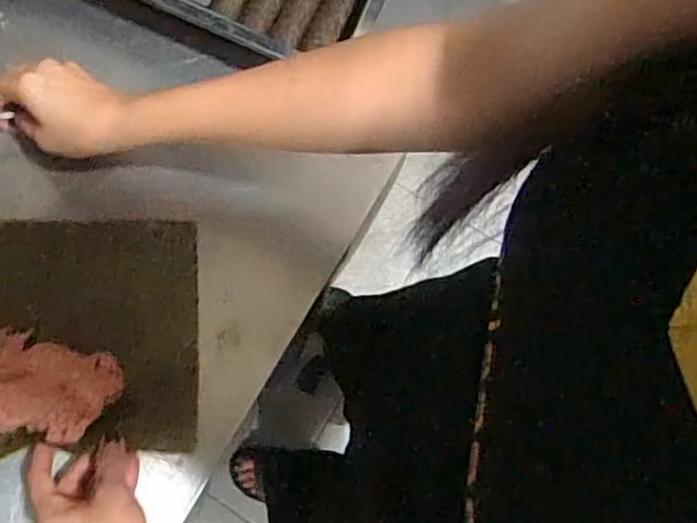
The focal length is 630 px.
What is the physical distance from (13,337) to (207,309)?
14.8cm

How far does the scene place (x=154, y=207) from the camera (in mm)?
496

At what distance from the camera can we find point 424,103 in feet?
1.27

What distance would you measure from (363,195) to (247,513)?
864mm

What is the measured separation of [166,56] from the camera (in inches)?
21.25

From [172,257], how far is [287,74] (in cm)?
17.6

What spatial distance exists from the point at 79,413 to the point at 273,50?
1.053 feet

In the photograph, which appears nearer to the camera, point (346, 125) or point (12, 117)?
point (346, 125)

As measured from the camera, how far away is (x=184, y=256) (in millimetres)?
490

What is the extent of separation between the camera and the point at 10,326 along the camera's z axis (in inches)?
16.97

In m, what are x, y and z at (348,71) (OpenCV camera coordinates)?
(-0.004, -0.114, 0.391)

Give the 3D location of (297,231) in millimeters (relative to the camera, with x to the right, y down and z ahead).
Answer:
(-46, -25, 521)

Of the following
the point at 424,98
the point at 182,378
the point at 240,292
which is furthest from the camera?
the point at 240,292

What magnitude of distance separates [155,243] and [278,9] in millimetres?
234

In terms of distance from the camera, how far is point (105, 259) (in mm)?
474

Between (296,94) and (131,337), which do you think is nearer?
(296,94)

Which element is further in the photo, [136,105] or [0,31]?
[0,31]

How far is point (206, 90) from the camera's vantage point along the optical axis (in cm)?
41.4

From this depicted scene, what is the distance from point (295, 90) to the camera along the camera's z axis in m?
0.40

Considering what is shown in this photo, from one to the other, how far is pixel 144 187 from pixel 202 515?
85.5 cm

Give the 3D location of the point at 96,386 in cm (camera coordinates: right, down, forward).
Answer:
(-17.8, 8.9, 41.6)

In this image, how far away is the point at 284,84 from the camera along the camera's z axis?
0.40m

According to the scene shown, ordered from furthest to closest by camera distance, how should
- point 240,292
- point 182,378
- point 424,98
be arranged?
point 240,292
point 182,378
point 424,98
